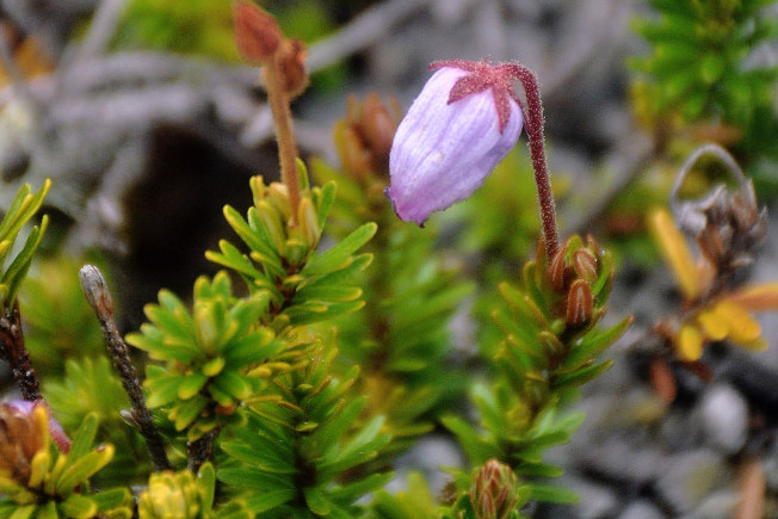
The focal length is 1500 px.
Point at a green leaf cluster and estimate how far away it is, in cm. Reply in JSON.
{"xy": [720, 32], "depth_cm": 11.2}
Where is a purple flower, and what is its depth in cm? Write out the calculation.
Pixel: (452, 137)
Edges: (400, 217), (502, 65)
Apparent span = √((502 − 400)² + (217 − 65)²) = 183 px
Physical span ≈ 1.1 cm
Depth = focal length × physical span / apparent span = 1500 × 1.1 / 183 = 9.0 cm
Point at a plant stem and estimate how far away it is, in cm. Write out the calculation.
Pixel: (122, 363)
Edges: (86, 265), (162, 470)
Apparent span = √((162 − 86)² + (470 − 265)²) = 219 px
Physical span ≈ 1.2 cm
Depth = focal length × physical span / apparent span = 1500 × 1.2 / 219 = 8.2 cm
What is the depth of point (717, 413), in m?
0.111
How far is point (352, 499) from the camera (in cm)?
9.1
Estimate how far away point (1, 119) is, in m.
0.127
